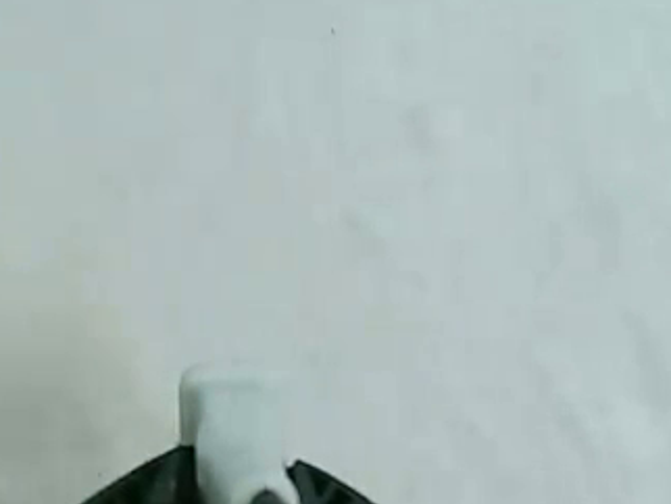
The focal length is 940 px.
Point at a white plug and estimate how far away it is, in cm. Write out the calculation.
Pixel: (230, 425)
Edge pixels: (197, 471), (285, 454)
Size in the image = √((285 - 197)² + (471 - 454)²) = 90 px
True size ≈ 1.3 cm
Distance from the camera = focal length · true size / size in the image = 940 · 1.3 / 90 = 13.6 cm
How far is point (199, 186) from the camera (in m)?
0.227
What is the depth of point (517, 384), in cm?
20.9
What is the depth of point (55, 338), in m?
0.228
